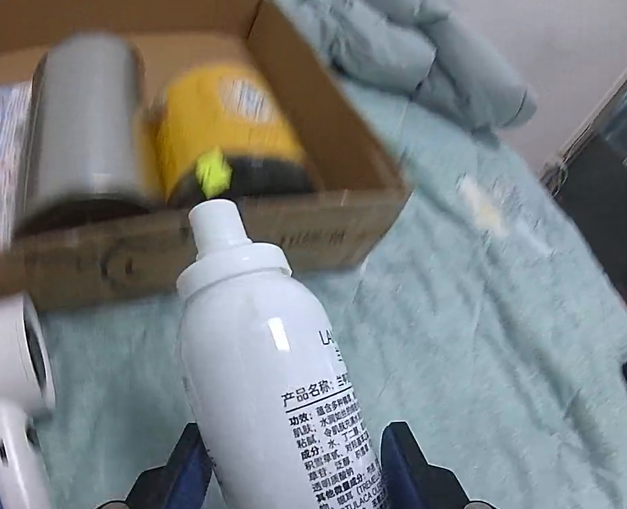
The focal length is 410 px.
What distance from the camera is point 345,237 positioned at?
0.254 metres

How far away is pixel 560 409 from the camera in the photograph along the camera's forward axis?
279 millimetres

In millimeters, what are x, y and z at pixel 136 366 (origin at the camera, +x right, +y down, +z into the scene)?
(-93, 56, 197)

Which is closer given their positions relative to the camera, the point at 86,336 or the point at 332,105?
the point at 86,336

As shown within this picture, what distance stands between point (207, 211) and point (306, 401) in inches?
2.51

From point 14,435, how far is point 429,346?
25.0cm

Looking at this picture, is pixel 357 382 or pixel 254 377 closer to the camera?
pixel 254 377

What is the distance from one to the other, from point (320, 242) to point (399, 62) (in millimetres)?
353

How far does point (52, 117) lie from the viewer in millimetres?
185

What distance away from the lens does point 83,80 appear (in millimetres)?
200

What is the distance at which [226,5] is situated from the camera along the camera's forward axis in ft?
1.348

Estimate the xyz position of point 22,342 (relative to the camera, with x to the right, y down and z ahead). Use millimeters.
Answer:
(-121, 32, 138)

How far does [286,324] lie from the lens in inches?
4.01

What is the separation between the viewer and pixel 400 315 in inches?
10.92

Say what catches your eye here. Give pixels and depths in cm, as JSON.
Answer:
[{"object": "silver can", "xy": [89, 141], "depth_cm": 17.3}, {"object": "white spray bottle", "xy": [291, 430], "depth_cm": 9.2}, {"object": "yellow can", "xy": [224, 127], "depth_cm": 20.7}, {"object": "cardboard box", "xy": [152, 251], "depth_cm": 19.3}, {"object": "bundled grey-blue duvet", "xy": [385, 20], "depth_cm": 48.0}, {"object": "teal bedspread", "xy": [499, 342], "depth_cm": 29.8}]

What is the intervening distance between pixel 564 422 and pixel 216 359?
0.307 m

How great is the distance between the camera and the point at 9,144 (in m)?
0.211

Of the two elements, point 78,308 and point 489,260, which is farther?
point 489,260
